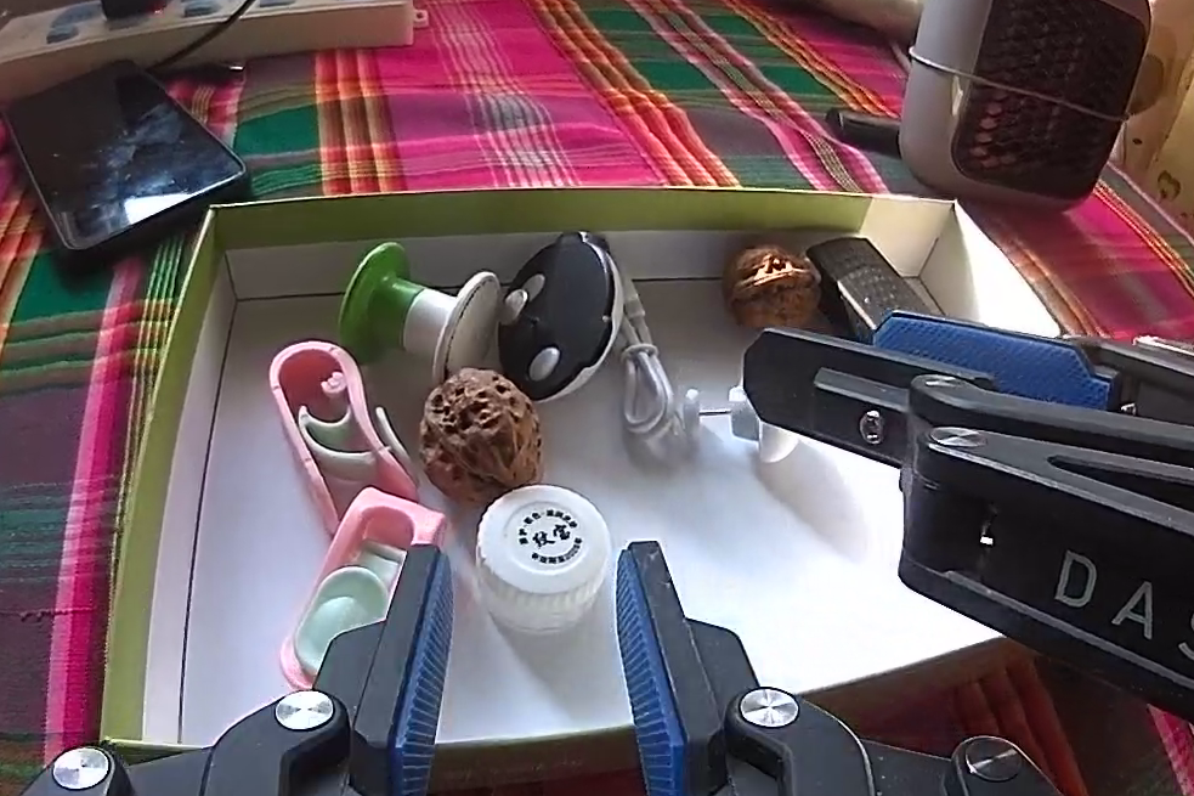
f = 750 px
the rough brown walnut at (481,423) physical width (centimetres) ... 2.7
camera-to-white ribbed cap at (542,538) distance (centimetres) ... 14.8
